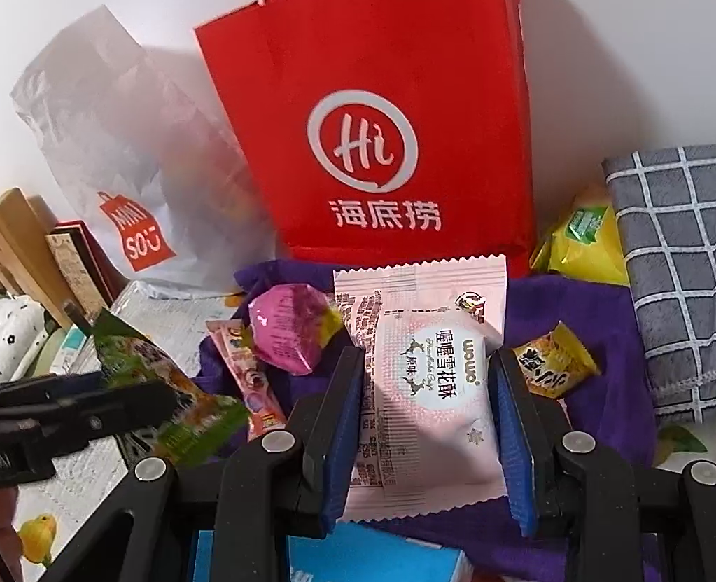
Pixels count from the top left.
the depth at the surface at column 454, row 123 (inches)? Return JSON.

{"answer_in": 10}

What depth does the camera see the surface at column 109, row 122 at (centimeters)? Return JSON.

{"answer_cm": 31}

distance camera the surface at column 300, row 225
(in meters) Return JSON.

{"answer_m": 0.38}

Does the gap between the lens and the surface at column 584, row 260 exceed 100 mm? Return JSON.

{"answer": true}

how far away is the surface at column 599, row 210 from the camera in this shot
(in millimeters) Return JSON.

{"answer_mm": 320}

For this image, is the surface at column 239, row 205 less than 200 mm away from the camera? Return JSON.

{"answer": false}

